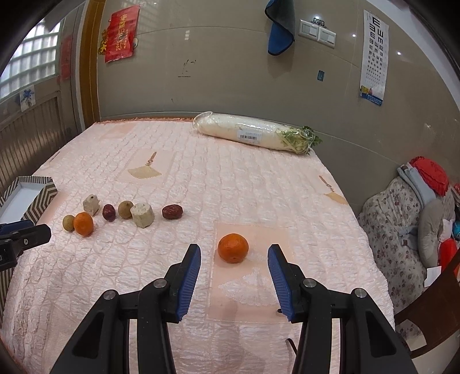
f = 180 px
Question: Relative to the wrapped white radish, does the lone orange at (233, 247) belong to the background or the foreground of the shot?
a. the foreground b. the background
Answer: a

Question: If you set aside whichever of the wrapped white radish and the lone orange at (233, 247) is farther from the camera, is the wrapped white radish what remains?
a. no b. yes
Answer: a

